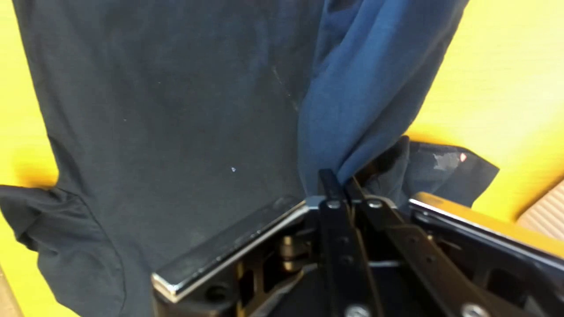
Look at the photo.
**Judging from the image, how far is the spot at pixel <314, 62> from the sleeve at <445, 169>? I need it in mm. Answer in a sentence.**
The distance is about 153 millimetres.

**Compared with the sleeve at <445, 169>, is the spot at pixel <314, 62> farther from the camera?**
nope

**What distance separates the spot at pixel <146, 23> from the camera? I need it in mm. Tell me briefly.**
Maybe 246 millimetres.

**Tell me the distance from the camera to the spot at pixel <232, 54>. I need it in mm. Answer in a sentence.**
It's about 253 millimetres away.

**Taking depth into account, what's the distance between the spot at pixel <146, 23> and the spot at pixel <505, 55>? I need it in mm. Tell me briefly.**
~281 millimetres

**The spot at pixel <194, 152> — depth? I need it in mm. Answer in a sentence.**
Its depth is about 287 millimetres.

**Camera distance of the spot at pixel <349, 301>? I need it in mm. Tell me briefly.**
72 millimetres from the camera.

